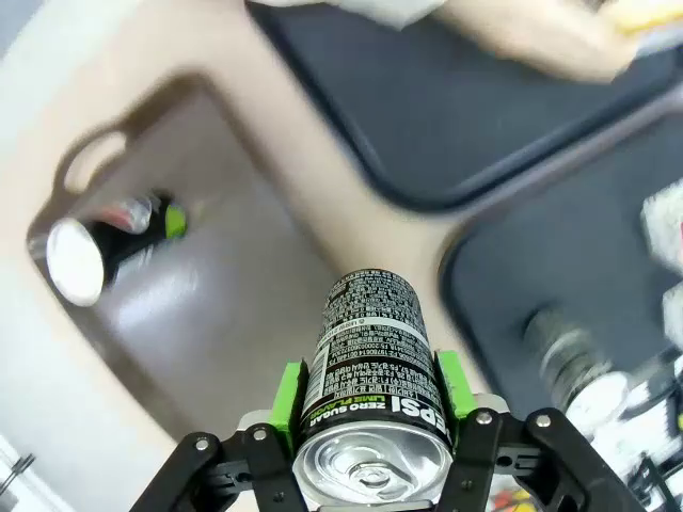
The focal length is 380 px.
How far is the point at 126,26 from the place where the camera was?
0.785 ft

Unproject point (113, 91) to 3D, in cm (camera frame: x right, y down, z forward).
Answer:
(-20.3, -15.9, 26.2)

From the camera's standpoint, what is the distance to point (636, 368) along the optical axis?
0.33 meters

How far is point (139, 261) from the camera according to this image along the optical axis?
23.8 centimetres

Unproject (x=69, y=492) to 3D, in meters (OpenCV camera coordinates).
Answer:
(-0.579, 0.450, 0.556)

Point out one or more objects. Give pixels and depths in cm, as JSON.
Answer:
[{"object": "green-banded Pepsi can", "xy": [369, 341], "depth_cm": 12.6}]

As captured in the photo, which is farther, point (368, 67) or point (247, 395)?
point (247, 395)

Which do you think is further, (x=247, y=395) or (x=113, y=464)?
(x=113, y=464)

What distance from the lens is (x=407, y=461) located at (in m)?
0.10

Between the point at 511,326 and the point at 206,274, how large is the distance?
273mm

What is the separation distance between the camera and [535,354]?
286 mm

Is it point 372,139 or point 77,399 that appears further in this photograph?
point 77,399

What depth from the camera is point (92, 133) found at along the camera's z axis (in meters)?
0.25

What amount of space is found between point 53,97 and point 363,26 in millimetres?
295

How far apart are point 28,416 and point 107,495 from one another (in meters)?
0.20

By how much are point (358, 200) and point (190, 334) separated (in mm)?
206

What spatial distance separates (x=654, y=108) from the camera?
232 mm

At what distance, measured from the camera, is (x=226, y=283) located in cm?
32.3
